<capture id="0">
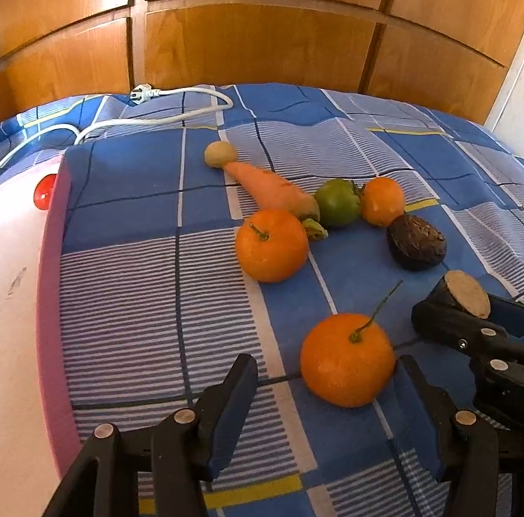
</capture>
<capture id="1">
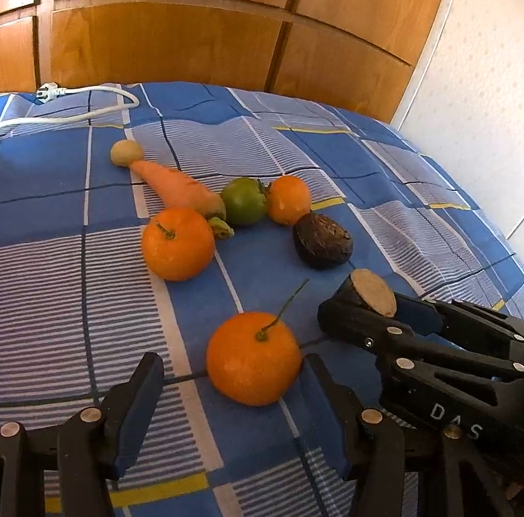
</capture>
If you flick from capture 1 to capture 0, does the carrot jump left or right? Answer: Right
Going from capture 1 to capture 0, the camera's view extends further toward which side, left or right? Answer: Left
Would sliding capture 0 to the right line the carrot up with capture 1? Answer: No
